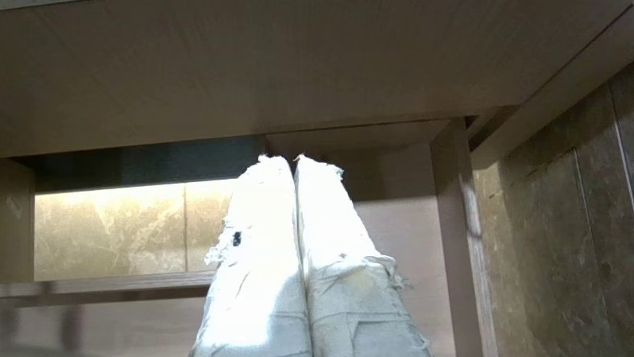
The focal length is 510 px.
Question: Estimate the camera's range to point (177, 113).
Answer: 497 mm

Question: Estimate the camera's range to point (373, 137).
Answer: 740 mm

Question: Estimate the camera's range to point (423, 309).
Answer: 758 mm

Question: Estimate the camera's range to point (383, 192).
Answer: 795 mm

